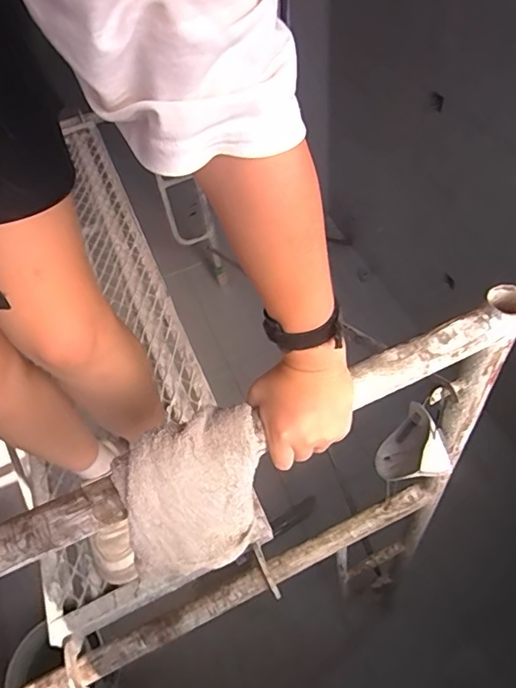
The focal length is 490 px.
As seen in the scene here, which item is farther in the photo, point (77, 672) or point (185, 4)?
point (77, 672)

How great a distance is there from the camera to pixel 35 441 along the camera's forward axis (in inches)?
27.88

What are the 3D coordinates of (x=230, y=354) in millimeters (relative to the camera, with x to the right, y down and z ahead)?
(-138, 50, 2552)

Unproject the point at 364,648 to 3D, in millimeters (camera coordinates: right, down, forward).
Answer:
(417, 1178, 1927)

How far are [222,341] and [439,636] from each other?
5.279ft

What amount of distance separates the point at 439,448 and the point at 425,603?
159.8cm

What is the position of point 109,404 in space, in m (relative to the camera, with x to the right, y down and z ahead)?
(-0.194, 0.078, 0.654)

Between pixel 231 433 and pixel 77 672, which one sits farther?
pixel 77 672

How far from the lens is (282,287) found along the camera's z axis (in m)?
0.346

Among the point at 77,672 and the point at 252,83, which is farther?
the point at 77,672

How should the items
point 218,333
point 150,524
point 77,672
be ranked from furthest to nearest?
1. point 218,333
2. point 77,672
3. point 150,524

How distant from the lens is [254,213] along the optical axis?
30.0 cm

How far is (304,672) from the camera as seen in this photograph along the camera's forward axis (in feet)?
5.919

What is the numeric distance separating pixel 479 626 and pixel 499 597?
13.1cm

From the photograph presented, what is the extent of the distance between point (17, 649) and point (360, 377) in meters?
1.725

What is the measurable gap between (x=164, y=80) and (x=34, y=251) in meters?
0.301

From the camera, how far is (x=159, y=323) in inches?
48.92

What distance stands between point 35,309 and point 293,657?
183.1cm

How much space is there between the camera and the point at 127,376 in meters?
0.594

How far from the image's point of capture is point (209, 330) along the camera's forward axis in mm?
2668

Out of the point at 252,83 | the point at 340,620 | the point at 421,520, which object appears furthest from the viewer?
the point at 340,620

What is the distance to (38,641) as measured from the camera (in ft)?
5.461

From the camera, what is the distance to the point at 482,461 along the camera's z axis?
6.623ft
